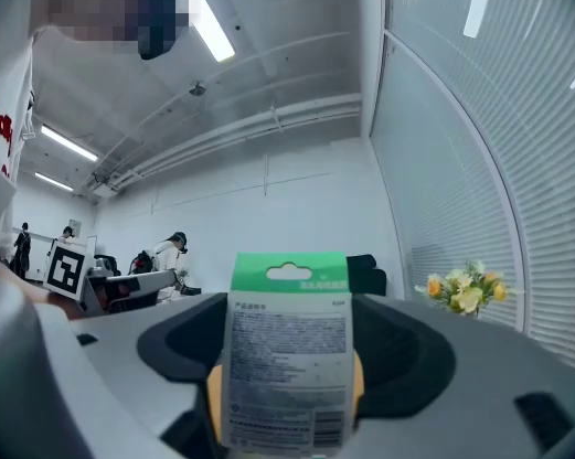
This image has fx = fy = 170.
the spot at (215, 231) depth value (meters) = 2.235
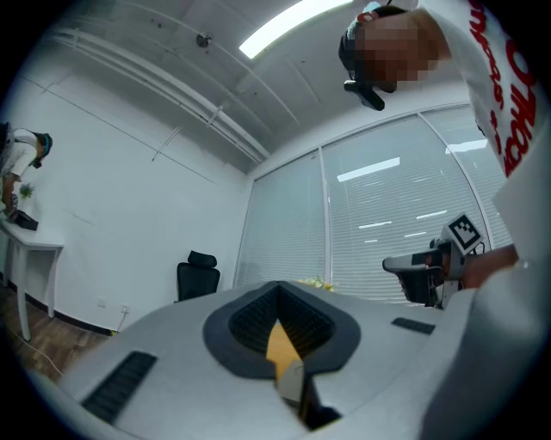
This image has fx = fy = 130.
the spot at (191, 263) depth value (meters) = 1.249
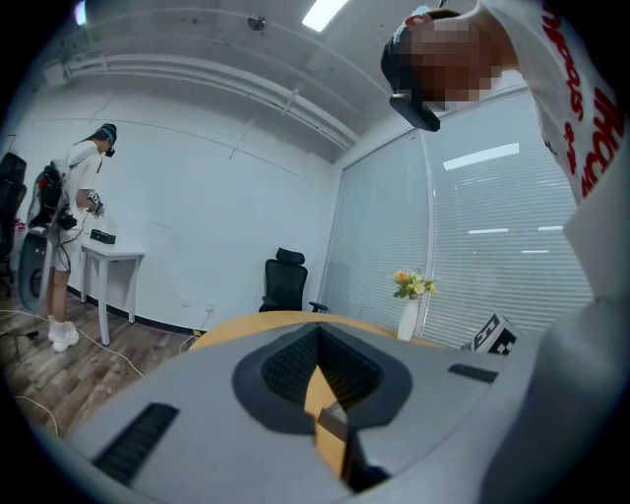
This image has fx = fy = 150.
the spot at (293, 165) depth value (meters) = 1.860
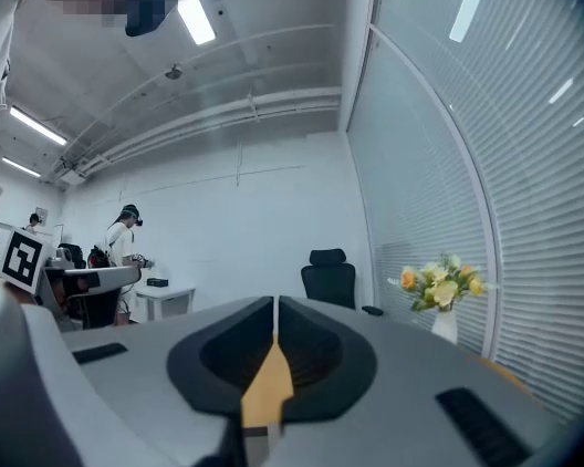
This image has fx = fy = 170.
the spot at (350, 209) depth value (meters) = 1.825
